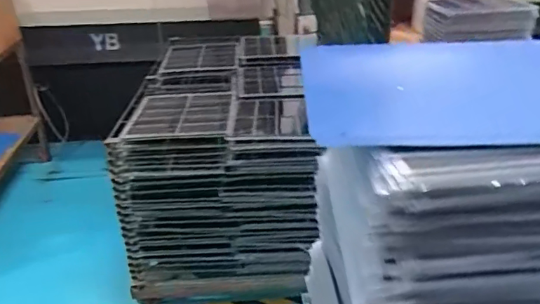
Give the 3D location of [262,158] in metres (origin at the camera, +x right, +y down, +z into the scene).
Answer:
(-0.019, 0.016, 1.297)

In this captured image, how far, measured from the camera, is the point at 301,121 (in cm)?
149.8

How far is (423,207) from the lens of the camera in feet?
1.216

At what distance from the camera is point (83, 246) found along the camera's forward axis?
2.100m

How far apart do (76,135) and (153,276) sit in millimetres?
1345

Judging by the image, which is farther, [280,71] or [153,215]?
[280,71]

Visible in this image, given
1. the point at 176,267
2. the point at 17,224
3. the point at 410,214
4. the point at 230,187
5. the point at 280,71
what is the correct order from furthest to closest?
the point at 17,224
the point at 280,71
the point at 176,267
the point at 230,187
the point at 410,214

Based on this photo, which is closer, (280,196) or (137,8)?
(280,196)

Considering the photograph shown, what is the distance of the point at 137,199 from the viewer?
137.9 centimetres

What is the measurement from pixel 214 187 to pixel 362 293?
0.980m

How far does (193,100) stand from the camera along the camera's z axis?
157.7 cm

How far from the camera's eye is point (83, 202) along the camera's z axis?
88.78 inches

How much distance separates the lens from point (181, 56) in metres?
2.090

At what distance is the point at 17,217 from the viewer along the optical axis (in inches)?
90.41

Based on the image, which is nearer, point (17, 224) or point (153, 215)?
point (153, 215)

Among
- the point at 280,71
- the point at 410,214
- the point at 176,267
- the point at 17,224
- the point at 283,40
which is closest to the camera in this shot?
the point at 410,214

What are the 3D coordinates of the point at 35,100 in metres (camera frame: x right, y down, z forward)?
(-1.135, -0.249, 2.432)

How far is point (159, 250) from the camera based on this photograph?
1459 mm

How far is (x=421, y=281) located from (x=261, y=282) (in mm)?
1146

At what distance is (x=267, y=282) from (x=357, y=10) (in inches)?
32.76

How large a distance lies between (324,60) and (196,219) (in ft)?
3.034

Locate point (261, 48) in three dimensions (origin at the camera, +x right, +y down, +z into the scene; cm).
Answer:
(-3.6, -42.9, 204.1)

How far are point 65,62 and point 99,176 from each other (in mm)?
601
